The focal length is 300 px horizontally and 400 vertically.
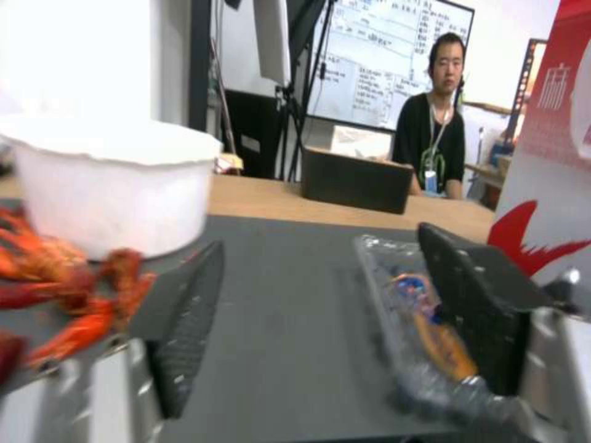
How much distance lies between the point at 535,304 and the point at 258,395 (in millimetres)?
168

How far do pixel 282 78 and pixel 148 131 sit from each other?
0.780 m

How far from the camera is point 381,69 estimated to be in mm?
2515

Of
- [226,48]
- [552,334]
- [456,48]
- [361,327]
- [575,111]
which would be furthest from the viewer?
[226,48]

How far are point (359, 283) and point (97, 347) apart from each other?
263 millimetres

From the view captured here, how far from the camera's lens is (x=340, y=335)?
0.272 m

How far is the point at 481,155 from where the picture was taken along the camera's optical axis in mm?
2693

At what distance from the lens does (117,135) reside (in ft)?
1.439

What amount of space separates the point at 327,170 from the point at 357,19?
2130 mm

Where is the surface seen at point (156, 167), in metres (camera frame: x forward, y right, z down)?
(0.286, -0.132, -0.041)

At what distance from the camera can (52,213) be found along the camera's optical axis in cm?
28.5

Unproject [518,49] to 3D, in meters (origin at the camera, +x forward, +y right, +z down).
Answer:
(2.603, 1.956, -1.152)

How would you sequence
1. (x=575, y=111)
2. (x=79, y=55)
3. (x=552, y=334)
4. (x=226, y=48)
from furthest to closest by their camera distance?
(x=226, y=48)
(x=79, y=55)
(x=575, y=111)
(x=552, y=334)

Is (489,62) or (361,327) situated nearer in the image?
(361,327)

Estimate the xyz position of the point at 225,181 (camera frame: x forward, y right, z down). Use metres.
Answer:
(0.645, -0.147, -0.069)

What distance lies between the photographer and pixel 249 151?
8.189 ft

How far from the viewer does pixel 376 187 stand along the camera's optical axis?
0.626 meters

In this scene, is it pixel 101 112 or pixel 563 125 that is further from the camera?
pixel 101 112

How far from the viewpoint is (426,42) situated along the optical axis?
254.1 centimetres

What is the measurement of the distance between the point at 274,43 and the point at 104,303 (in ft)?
3.639

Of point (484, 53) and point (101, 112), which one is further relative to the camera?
point (484, 53)

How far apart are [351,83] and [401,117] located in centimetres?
73.0

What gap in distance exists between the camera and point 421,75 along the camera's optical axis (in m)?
2.615
